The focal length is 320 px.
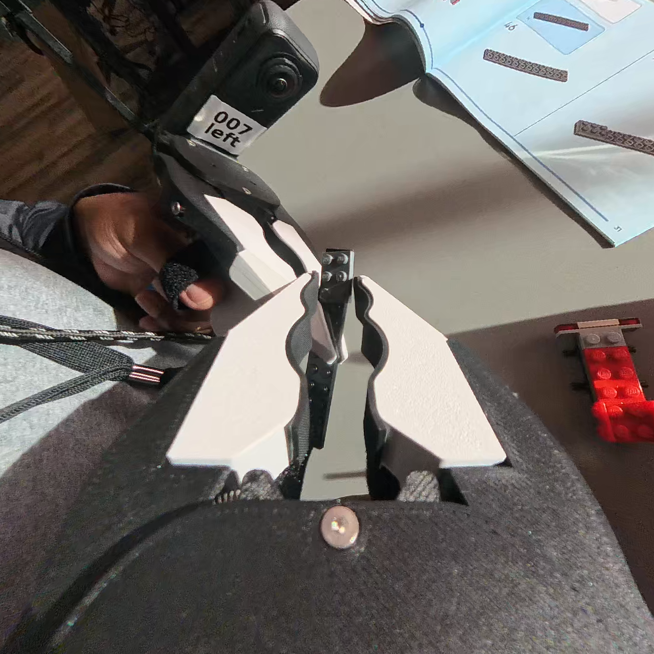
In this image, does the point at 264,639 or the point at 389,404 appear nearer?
the point at 264,639

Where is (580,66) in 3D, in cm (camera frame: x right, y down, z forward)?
(16.8, -17.3, 19.3)

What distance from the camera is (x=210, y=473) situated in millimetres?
64

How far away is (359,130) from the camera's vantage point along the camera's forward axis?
0.837 ft

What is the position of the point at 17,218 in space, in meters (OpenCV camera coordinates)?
(-0.226, -0.080, 0.240)

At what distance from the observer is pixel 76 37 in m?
1.724

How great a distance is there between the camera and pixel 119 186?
22.8cm

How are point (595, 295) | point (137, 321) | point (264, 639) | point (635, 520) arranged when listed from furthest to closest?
1. point (137, 321)
2. point (595, 295)
3. point (635, 520)
4. point (264, 639)

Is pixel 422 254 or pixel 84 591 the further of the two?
pixel 422 254

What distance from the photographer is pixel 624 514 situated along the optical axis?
0.441 ft

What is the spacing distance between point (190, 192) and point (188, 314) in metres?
0.078

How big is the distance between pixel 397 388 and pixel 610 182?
0.636ft

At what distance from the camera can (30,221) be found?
236 millimetres

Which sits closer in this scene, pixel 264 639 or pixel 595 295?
pixel 264 639

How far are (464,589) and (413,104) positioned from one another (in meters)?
0.293

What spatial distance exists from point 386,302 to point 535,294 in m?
0.111

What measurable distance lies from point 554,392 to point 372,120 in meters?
0.236

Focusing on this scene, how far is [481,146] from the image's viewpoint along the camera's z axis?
208 mm

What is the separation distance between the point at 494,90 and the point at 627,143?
0.093 m

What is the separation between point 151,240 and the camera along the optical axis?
0.588 ft

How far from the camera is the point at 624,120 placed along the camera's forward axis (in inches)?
6.87

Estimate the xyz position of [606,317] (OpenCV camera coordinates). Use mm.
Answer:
(140, -6, 154)

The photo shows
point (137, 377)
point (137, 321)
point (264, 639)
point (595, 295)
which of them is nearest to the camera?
point (264, 639)
